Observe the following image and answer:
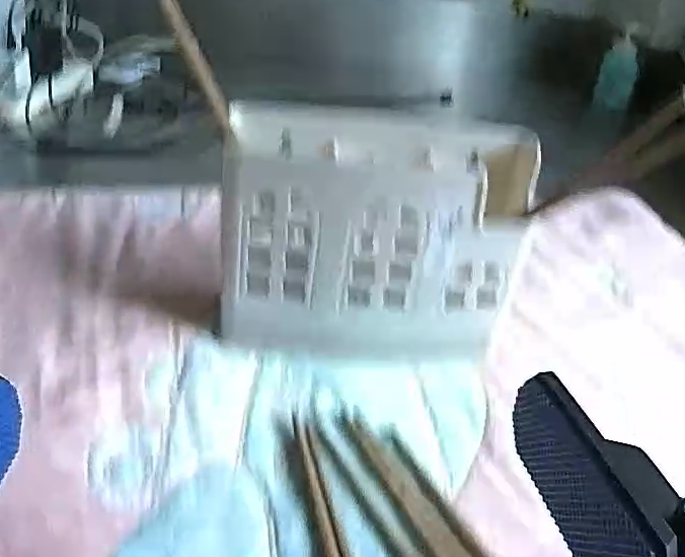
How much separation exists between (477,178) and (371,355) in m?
0.137

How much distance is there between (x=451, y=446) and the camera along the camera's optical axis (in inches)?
14.11

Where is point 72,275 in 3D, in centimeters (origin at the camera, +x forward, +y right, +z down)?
(43.1, -19.8, 0.1)

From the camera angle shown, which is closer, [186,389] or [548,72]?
[186,389]

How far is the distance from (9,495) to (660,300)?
514 millimetres

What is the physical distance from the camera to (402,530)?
0.308m

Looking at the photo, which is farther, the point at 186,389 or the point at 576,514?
the point at 186,389

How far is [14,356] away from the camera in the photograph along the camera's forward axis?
0.356 m

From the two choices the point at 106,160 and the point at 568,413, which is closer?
the point at 568,413

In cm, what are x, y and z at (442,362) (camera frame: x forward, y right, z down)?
(41.6, 6.8, 5.7)

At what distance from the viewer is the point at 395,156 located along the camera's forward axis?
388 mm

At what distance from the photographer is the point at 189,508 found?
0.298 metres

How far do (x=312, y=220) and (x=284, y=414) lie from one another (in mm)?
115

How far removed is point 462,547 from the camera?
301 millimetres

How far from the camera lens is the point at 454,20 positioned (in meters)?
1.048

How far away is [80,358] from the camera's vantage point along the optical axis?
36.8 cm

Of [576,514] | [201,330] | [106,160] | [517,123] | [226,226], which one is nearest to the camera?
[576,514]

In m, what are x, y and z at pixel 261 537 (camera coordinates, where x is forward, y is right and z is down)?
(0.293, -0.037, 0.130)

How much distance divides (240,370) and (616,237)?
1.325 feet

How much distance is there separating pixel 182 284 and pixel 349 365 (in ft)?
0.450

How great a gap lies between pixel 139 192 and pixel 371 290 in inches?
10.80

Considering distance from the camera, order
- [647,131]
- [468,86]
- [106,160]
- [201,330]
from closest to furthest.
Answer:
[647,131] → [201,330] → [106,160] → [468,86]

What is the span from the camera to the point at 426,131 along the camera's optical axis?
38.4cm
